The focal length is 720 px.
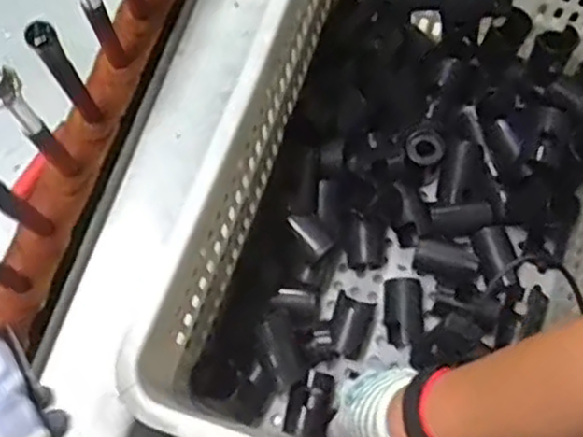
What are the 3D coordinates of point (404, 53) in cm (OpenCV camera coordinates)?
(12.4, -18.2, 79.5)

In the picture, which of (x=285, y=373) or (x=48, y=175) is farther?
(x=285, y=373)

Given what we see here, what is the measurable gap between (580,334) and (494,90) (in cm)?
48.0

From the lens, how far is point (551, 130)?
0.735m

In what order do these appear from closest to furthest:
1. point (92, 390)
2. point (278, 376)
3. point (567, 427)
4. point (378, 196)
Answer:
point (567, 427) < point (92, 390) < point (278, 376) < point (378, 196)

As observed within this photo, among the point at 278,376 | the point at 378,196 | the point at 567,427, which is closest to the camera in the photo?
the point at 567,427

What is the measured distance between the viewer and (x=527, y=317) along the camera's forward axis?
0.752m

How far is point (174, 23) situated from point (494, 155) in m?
0.372

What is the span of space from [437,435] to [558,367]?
0.467ft

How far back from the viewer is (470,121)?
0.816 meters

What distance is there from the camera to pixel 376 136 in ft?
2.585

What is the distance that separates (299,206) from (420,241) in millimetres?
144

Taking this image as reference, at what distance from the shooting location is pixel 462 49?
2.678ft

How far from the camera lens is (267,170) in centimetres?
72.5

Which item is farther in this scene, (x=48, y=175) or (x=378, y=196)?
(x=378, y=196)

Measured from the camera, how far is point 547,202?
75.8 cm

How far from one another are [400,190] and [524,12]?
23.3cm

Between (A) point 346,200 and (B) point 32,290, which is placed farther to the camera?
(A) point 346,200

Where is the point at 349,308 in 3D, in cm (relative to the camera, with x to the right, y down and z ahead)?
(6.1, 9.5, 75.7)

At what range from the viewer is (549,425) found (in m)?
0.452

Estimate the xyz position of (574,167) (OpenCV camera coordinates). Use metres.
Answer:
(0.290, -0.052, 0.741)

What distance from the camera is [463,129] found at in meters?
0.834

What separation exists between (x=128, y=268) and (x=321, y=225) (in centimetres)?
21.7
